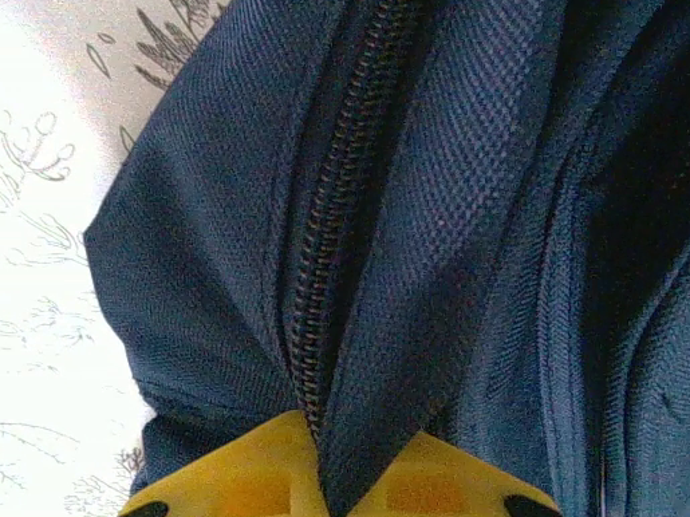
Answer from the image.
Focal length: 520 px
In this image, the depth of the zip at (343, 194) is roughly 7.1 cm.
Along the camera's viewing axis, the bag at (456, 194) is 6.4 cm out.
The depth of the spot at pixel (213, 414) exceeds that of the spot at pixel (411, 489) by 4.3 cm.
